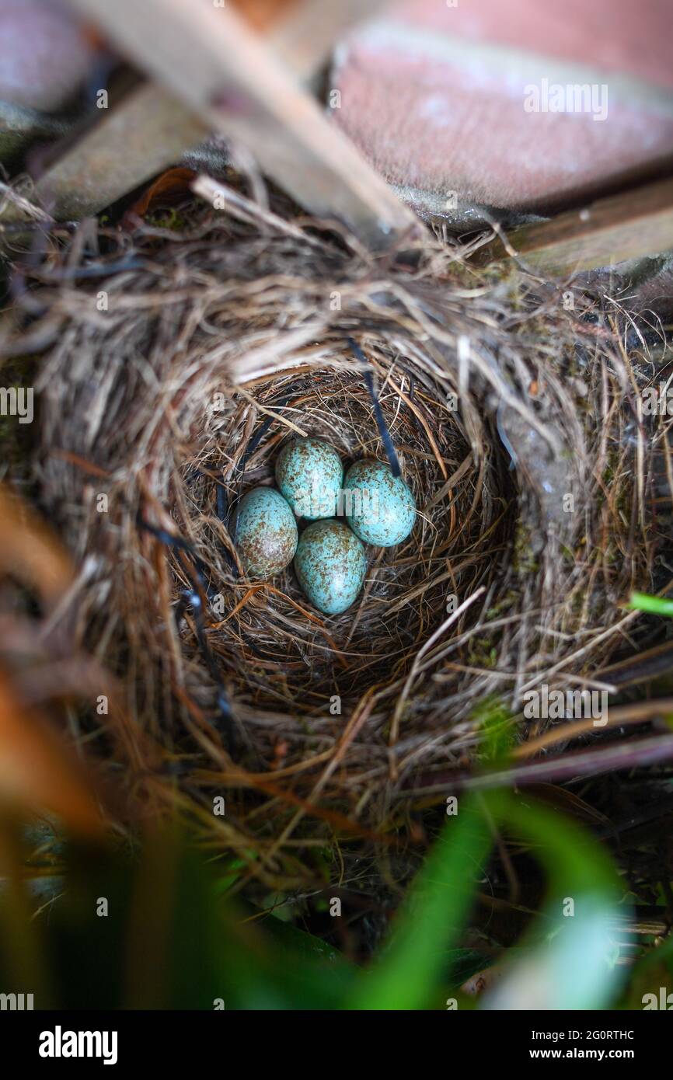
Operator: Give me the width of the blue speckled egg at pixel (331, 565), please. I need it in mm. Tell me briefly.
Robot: Somewhere near 22 mm.
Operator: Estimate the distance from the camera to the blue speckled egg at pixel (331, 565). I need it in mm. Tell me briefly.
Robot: Roughly 244 mm from the viewpoint.
